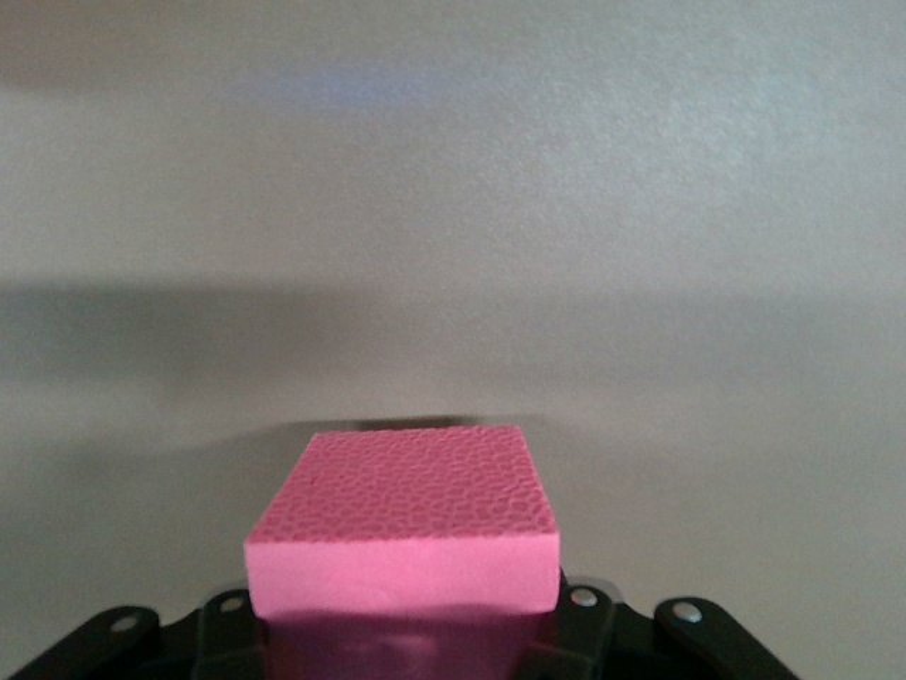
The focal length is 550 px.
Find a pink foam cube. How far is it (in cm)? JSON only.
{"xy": [394, 523], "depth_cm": 10.7}
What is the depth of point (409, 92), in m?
0.16
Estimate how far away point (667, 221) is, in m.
0.18
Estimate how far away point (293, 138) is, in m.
0.16
